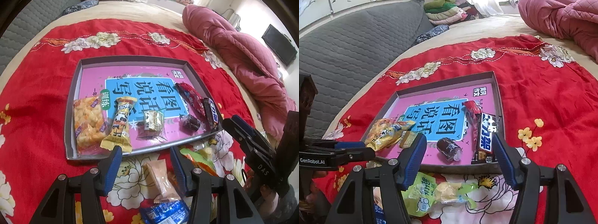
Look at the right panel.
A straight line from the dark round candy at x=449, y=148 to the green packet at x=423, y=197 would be three inches long.
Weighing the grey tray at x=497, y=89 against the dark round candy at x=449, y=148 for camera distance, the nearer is the dark round candy.
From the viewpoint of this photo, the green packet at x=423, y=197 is five inches away.
